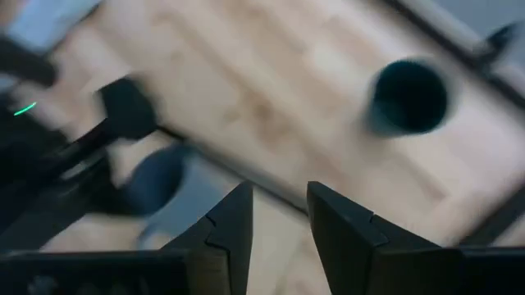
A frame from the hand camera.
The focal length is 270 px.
Input: What's the sideways correction so the jaws line up with the teal cup near (409,97)?
Output: 18.7 cm right.
Input: Distance of the teal cup near (409,97) from the lens?
Output: Approx. 35.5 cm.
